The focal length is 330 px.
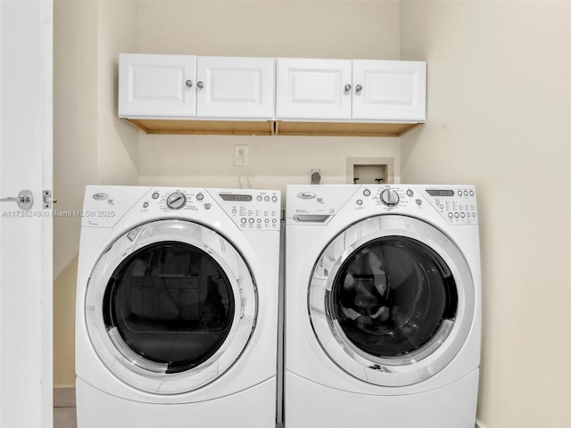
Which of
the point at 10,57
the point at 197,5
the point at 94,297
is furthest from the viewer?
the point at 197,5

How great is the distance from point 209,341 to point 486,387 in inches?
41.2

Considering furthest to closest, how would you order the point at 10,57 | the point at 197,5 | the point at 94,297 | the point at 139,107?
the point at 197,5 → the point at 139,107 → the point at 94,297 → the point at 10,57

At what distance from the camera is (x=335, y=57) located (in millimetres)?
1945

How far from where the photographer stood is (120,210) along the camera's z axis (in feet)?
3.72

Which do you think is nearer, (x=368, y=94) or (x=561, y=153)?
(x=561, y=153)

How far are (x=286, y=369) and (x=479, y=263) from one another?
0.80 metres

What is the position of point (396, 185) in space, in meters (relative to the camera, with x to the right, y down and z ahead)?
(0.40, -0.10, 1.19)

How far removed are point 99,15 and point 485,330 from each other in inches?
80.2

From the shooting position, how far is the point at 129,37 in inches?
69.3

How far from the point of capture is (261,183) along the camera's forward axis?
6.38 ft

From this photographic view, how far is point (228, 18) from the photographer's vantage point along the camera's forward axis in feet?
6.29

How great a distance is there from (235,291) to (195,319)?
193mm

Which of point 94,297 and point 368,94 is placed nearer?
point 94,297

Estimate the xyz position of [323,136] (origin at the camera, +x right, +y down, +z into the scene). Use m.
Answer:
(0.22, -0.46, 1.95)

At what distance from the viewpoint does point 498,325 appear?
46.8 inches

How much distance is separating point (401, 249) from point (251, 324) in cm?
59

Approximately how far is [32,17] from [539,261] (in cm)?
163

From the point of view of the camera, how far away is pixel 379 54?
1965 millimetres

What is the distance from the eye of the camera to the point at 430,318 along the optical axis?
1.19 metres

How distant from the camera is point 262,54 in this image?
1.93m

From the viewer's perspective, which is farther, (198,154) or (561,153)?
(198,154)

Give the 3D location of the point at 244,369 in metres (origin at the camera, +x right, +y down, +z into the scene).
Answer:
(-0.14, 0.54, 1.14)
